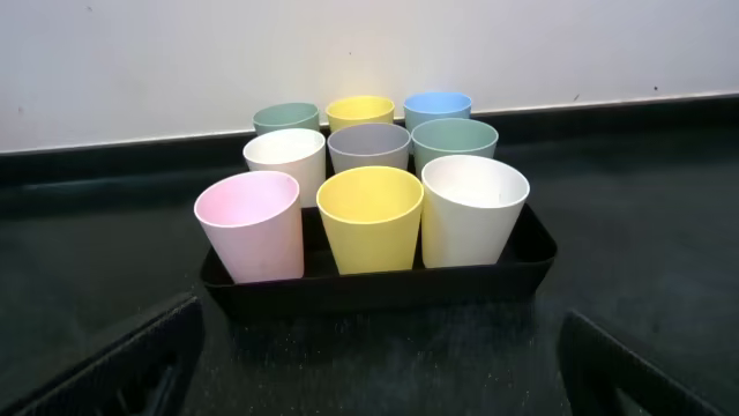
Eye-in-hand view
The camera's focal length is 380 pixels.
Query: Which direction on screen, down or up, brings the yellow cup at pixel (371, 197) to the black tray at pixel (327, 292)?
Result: down
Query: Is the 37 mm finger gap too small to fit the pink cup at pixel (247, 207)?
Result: yep
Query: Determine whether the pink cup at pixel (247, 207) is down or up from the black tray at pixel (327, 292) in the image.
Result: up
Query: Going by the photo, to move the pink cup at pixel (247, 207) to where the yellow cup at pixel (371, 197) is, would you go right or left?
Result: right
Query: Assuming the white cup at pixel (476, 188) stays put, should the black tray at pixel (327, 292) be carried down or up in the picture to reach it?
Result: up
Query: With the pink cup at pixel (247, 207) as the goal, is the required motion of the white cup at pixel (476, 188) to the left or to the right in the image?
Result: left
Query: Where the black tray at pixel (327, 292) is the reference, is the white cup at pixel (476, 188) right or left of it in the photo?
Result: right
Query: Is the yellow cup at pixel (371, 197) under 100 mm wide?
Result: yep
